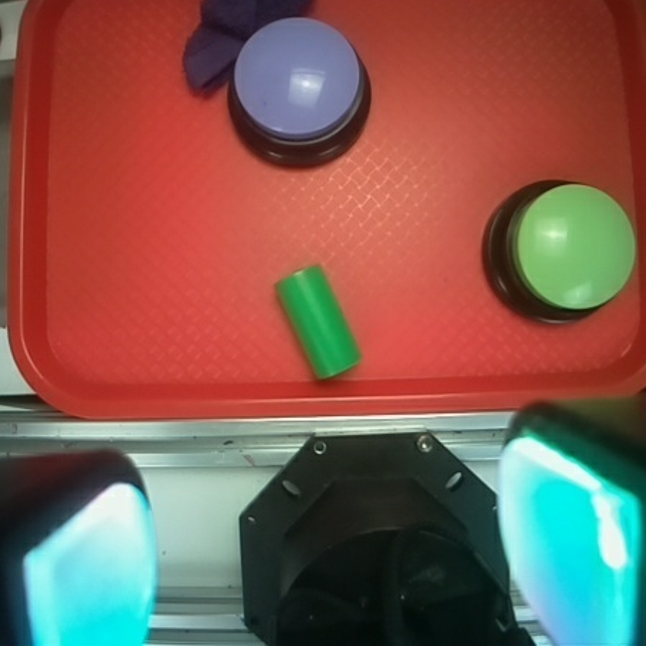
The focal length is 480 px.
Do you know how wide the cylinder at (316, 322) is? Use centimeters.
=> 3.0 centimeters
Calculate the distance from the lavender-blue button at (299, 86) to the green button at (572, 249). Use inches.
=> 7.0 inches
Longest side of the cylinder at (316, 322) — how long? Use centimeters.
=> 6.3 centimeters
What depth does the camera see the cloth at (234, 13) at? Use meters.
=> 0.276 meters
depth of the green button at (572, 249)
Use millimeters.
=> 265 millimeters
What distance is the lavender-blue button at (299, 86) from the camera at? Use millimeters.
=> 256 millimeters
